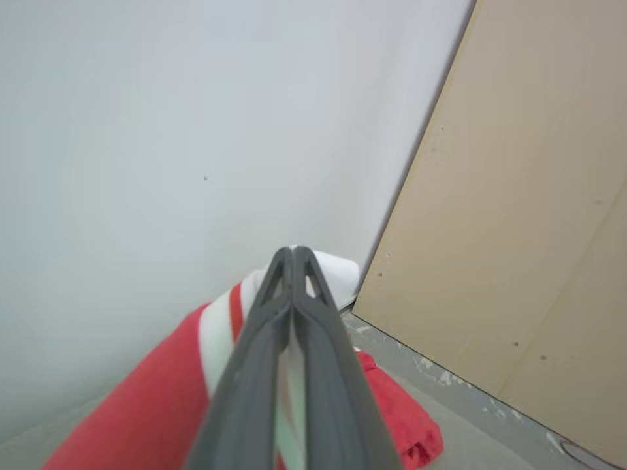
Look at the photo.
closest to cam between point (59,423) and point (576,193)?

point (59,423)

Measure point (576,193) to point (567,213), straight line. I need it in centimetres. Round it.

about 5 cm

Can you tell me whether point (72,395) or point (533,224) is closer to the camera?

point (72,395)

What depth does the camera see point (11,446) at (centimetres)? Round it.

about 22 cm

